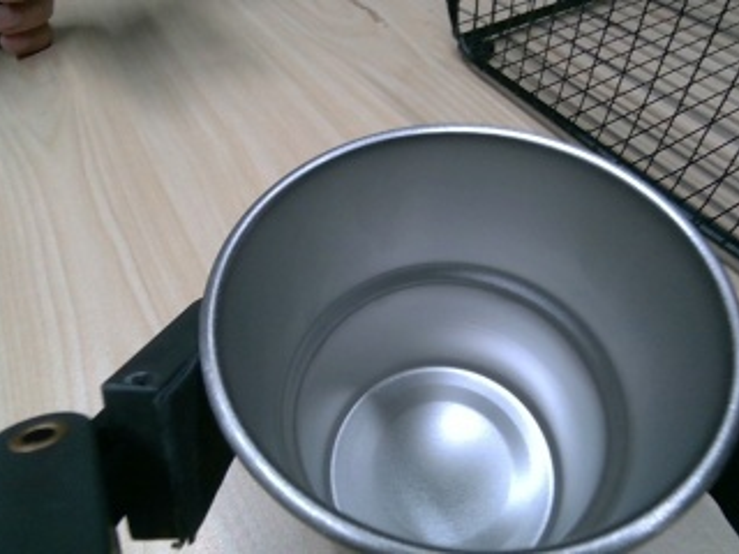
Input: How far is the spot at <160, 174> from me, looking through this camera? (Unit: millimetres)
Output: approximately 230 mm
Input: What depth would a depth sensor at the camera report for the shiny empty metal cup located at <465, 287>? (Unit: millimetres)
Output: approximately 108 mm
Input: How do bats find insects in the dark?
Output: Many bats make high-pitched calls and listen for the echoes.
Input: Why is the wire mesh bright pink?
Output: It isn't pink; it's black.
Input: how far away is the spot at <105, 317> from the camera in this shot
(Unit: millimetres)
Output: approximately 182 mm
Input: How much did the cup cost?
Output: Can't tell from the photo.
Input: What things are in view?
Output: A metal cup, black wire mesh, a wooden surface, and black gripper parts.
